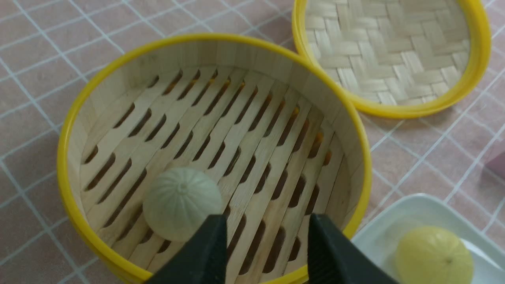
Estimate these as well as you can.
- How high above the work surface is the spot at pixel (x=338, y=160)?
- Approximately 3.8 cm.
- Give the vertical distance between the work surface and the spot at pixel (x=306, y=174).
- Approximately 3.0 cm.
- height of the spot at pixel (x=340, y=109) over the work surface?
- Approximately 5.9 cm.
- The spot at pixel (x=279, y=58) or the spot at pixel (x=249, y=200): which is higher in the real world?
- The spot at pixel (x=279, y=58).
